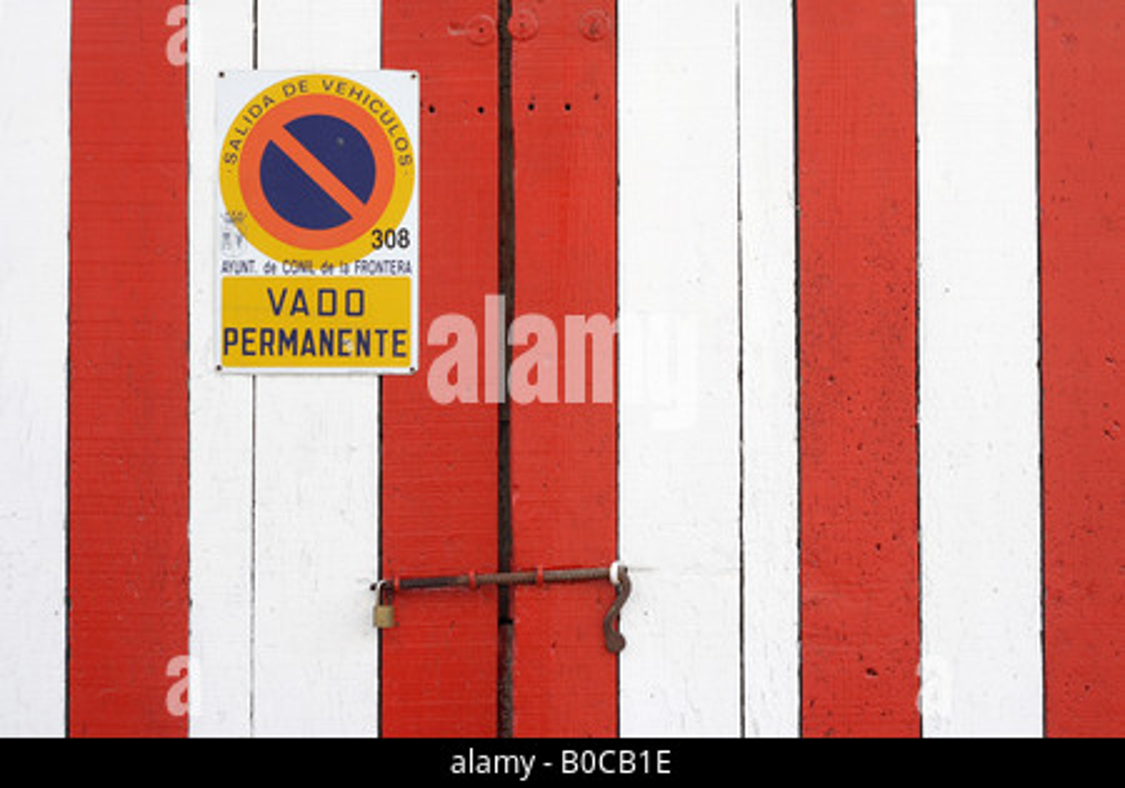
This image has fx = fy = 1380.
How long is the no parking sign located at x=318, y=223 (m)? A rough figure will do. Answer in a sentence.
The physical length of the no parking sign located at x=318, y=223 comes to roughly 0.4 m.
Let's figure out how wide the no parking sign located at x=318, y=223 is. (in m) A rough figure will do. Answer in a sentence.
Edge to edge, the no parking sign located at x=318, y=223 spans 0.3 m.
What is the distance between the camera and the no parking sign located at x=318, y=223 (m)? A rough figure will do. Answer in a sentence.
The camera depth at the no parking sign located at x=318, y=223 is 2.1 m.
